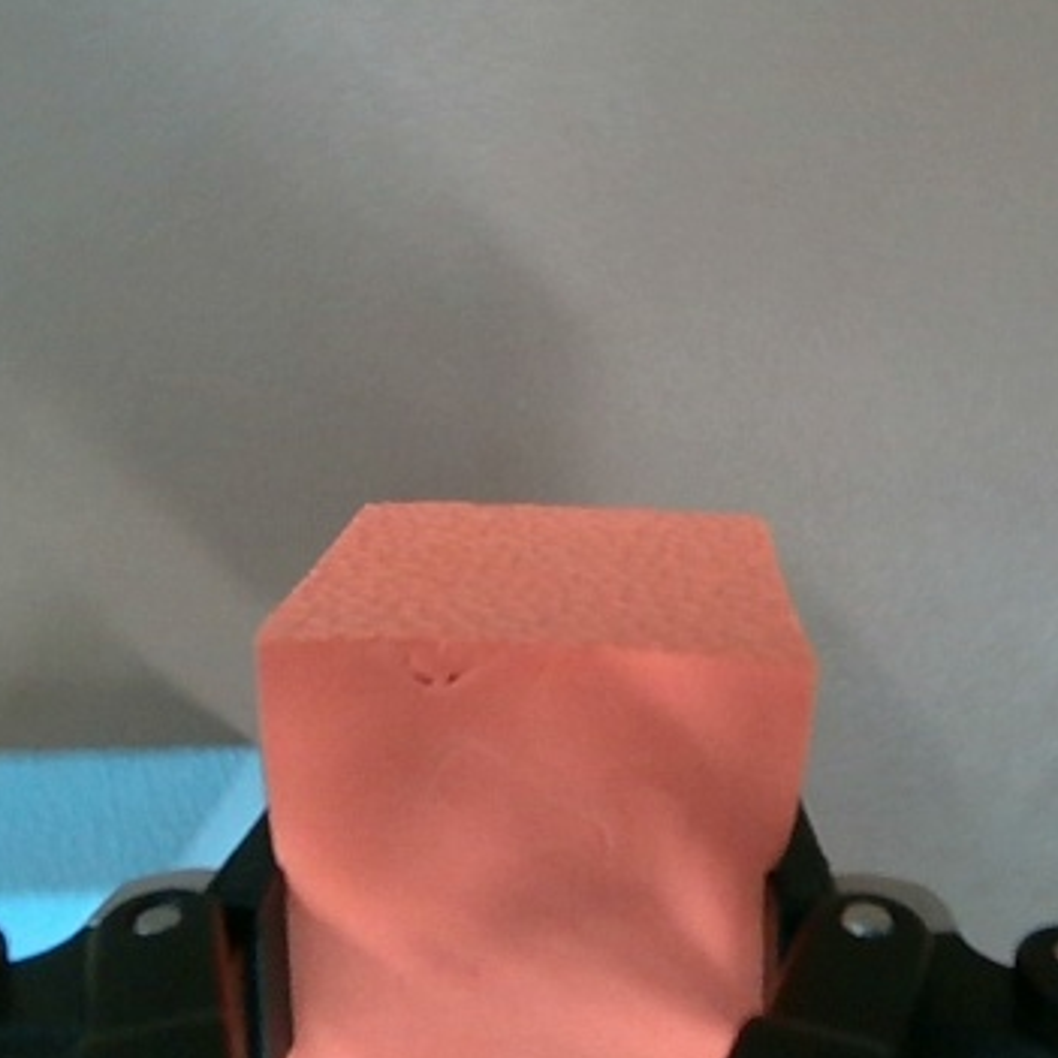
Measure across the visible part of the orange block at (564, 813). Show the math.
True span ≈ 5.6 cm
Opposite edges: (272, 813), (794, 813)
Apparent span = 794 - 272 = 522 px
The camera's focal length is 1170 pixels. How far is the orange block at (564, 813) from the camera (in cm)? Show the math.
Distance = focal length * true span / apparent span = 1170 * 5.6 / 522 = 12.6 cm
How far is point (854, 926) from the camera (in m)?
0.114
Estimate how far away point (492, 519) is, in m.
0.163
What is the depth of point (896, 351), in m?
0.241
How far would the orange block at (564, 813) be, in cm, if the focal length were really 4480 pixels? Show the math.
Distance = focal length * true span / apparent span = 4480 * 5.6 / 522 = 48.1 cm
